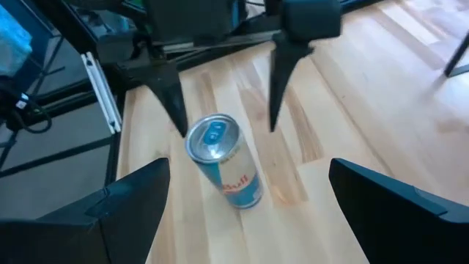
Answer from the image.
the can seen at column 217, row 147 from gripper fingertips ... 4 inches
